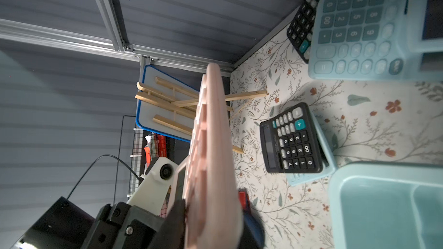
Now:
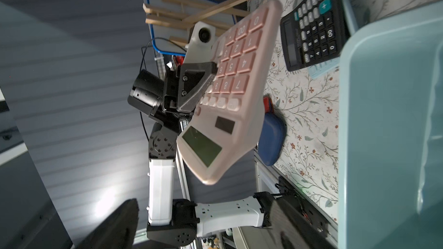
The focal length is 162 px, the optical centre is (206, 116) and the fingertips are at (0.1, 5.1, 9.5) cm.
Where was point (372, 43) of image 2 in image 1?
[361, 183]
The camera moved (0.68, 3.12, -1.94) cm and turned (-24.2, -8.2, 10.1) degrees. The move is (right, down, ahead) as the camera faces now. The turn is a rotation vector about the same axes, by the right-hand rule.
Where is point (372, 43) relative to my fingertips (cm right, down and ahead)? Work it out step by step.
In image 1: (361, 183)
Lens distortion: small, but non-square pixels can throw off triangulation
Estimated depth: about 14.6 cm
Right of the camera: about 15.1 cm
Down from the camera: about -6.1 cm
From the fingertips = (right, down, depth) - fingertips = (15.1, -6.1, 14.6) - (0.1, 5.1, 9.5) = (15.0, -11.2, 5.1) cm
Between the fingers? no
